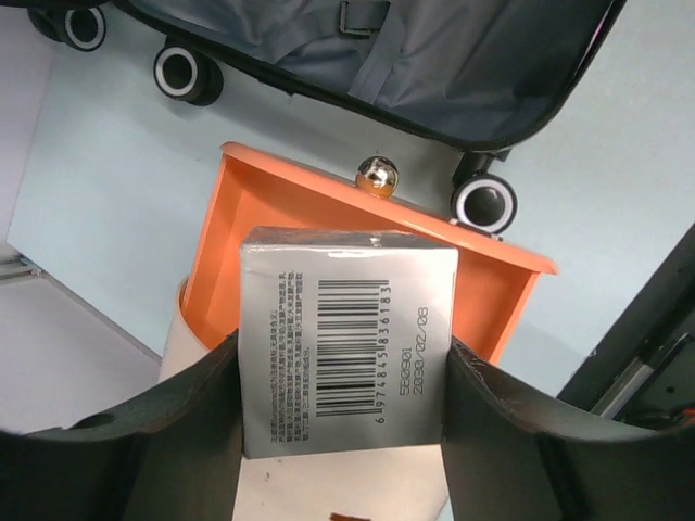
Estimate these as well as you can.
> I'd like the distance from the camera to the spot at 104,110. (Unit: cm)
52.2 cm
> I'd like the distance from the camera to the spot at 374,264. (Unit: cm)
10.9 cm
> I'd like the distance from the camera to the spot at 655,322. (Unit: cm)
38.7 cm
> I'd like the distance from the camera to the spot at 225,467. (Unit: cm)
10.3 cm
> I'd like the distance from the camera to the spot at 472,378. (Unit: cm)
9.4 cm
